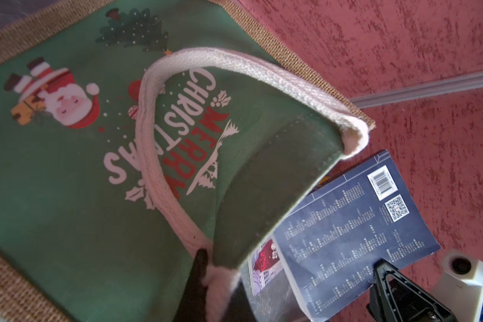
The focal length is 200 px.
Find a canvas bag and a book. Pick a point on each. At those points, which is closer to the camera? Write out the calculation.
Canvas bag: at (42, 182), depth ≈ 12.6 cm
Book: at (356, 222), depth ≈ 24.8 cm
Depths: 12.6 < 24.8
Closer: canvas bag
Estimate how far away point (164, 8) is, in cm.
18.9
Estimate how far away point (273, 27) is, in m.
0.549
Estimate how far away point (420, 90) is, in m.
0.641
